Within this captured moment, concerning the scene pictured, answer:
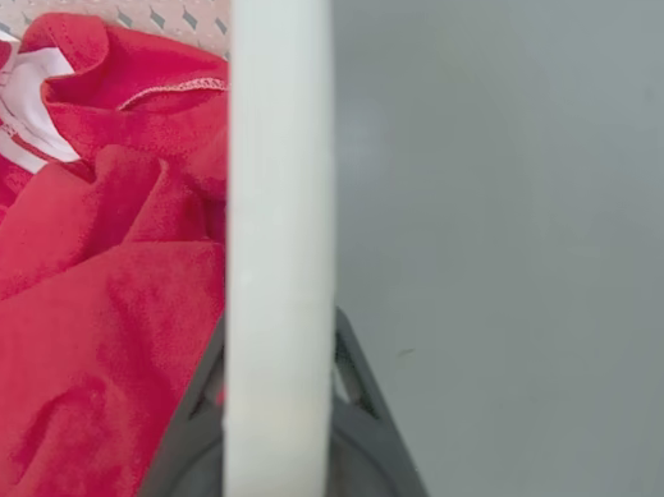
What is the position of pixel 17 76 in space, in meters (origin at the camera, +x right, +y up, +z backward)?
(-0.099, 0.054, -0.193)

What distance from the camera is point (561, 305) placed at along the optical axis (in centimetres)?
17.8

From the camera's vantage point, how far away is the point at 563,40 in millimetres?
190

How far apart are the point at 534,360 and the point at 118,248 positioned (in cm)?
12.0

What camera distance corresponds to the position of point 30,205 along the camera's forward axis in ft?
0.60

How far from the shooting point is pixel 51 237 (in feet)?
0.60

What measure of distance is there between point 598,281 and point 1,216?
0.18m

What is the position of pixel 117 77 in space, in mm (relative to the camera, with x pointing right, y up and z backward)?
(-66, 52, -192)

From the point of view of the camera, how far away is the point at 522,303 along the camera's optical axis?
7.15 inches

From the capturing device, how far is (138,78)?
192mm

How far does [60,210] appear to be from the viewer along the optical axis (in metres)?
0.18

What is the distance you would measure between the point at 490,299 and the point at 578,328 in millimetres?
24

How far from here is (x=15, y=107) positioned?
0.637 ft

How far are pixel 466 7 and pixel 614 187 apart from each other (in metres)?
0.07

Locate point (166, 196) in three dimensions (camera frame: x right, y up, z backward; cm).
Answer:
(-4.9, 1.5, -18.5)

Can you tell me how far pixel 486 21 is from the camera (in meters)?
0.20
